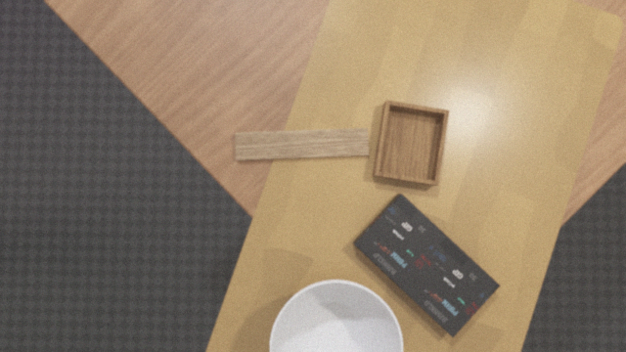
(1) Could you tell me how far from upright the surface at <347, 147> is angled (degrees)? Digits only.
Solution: 90
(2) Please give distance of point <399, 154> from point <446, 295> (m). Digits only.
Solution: 0.139
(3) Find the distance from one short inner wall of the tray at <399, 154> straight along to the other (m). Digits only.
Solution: 0.065
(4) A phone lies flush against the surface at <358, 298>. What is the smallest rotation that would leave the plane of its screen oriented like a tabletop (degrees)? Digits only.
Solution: 53
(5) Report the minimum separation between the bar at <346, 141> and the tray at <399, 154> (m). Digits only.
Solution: 0.007
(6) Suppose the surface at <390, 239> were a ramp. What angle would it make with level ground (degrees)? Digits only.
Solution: 0
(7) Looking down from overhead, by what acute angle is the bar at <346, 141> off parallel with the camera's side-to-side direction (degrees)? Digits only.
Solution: 2
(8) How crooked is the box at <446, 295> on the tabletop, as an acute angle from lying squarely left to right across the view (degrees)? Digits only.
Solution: 43
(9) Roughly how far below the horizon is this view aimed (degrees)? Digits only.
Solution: 87
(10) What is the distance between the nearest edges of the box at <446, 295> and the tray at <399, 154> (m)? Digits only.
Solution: 0.013
